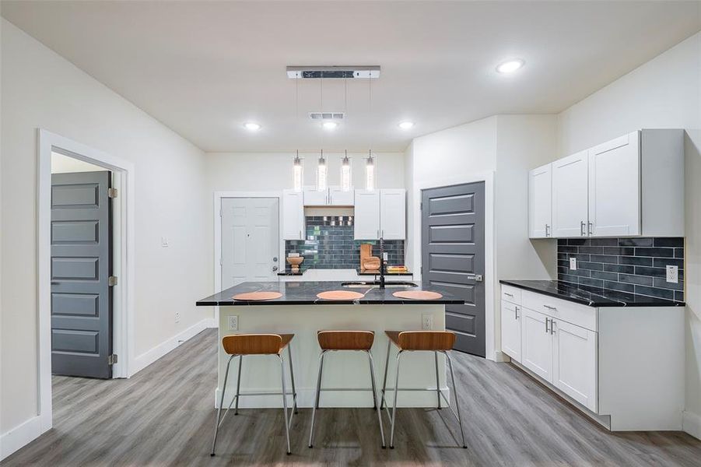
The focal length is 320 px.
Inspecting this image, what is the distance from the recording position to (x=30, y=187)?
2219 millimetres

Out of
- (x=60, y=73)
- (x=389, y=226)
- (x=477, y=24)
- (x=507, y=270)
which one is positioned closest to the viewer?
(x=477, y=24)

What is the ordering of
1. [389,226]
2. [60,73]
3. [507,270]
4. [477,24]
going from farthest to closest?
[389,226] → [507,270] → [60,73] → [477,24]

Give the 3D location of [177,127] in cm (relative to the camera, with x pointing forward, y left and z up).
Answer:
(402, 214, 132)

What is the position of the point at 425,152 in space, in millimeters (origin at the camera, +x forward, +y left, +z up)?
(4344, -1002, 1091)

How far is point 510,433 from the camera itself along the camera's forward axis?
7.60 ft

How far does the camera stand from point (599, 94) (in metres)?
3.04

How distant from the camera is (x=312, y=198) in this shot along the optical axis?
4.85 meters

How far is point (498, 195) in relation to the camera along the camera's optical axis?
364cm

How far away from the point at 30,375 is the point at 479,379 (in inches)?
143

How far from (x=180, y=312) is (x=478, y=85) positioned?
436 centimetres

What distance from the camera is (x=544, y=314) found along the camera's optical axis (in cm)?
290

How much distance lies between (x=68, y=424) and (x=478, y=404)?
3190 millimetres

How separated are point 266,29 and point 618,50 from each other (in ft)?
8.37

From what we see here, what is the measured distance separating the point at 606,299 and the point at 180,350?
4.43 m

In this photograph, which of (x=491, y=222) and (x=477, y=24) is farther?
(x=491, y=222)

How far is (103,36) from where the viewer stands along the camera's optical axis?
221 centimetres

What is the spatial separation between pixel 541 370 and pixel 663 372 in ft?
2.71

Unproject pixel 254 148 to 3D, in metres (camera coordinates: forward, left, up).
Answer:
(4.96, 1.48, 1.31)

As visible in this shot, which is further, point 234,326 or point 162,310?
point 162,310

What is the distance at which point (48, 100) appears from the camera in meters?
2.38

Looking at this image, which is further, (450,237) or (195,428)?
(450,237)

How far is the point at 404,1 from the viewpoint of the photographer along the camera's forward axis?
1.89 meters
